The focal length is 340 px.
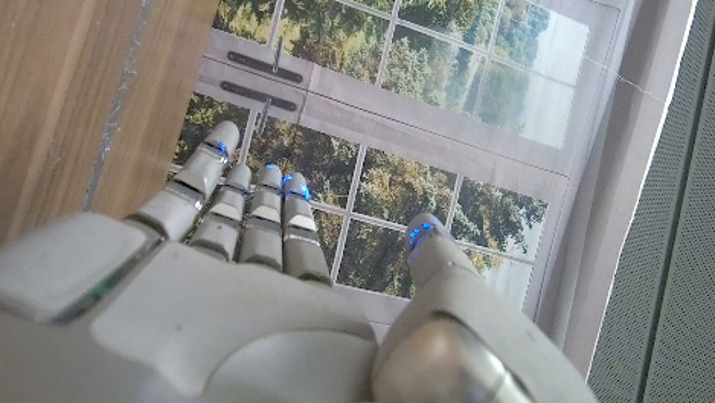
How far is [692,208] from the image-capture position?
1377 mm

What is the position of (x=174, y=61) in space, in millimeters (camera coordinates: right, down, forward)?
(-218, -153, 374)

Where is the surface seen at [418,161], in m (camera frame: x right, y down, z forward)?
(0.108, -0.070, 0.647)

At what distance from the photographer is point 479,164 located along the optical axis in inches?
27.02

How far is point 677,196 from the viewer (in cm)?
139.9

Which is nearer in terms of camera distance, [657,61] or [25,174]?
[25,174]

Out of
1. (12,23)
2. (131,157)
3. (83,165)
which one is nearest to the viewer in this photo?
(12,23)

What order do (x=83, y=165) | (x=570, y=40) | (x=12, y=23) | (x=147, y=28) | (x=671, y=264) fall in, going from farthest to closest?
(x=671, y=264)
(x=570, y=40)
(x=147, y=28)
(x=83, y=165)
(x=12, y=23)

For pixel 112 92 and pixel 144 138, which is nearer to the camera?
pixel 112 92

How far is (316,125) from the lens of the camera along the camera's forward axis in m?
0.580

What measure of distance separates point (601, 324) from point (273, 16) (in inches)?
33.12

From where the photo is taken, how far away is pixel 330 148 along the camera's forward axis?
59.1 cm

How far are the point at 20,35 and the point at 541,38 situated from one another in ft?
2.620

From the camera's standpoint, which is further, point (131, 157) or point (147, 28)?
point (131, 157)

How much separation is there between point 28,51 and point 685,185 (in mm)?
1837

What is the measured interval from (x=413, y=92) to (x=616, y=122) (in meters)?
0.444

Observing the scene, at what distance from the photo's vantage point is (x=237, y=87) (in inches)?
20.95

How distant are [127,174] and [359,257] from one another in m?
0.400

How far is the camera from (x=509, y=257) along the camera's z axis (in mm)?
723

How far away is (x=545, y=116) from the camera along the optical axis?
721 mm

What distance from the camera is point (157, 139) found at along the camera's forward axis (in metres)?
0.393

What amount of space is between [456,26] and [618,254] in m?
0.533

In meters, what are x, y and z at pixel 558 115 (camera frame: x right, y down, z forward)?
(0.394, -0.161, 0.730)
